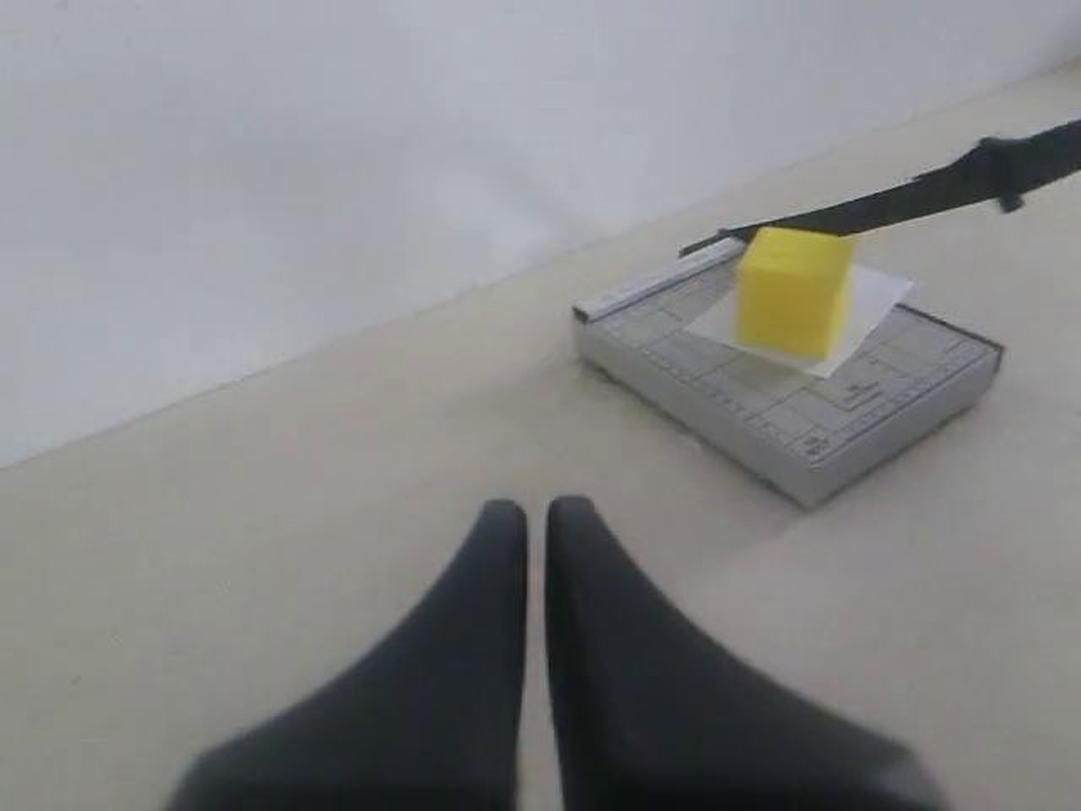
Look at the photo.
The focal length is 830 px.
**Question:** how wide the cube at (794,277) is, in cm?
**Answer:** 7.2

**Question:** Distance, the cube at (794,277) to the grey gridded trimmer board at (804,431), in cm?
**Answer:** 10.3

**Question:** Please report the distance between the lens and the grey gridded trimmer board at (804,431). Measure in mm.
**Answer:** 496

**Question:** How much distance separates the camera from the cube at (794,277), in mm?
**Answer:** 535

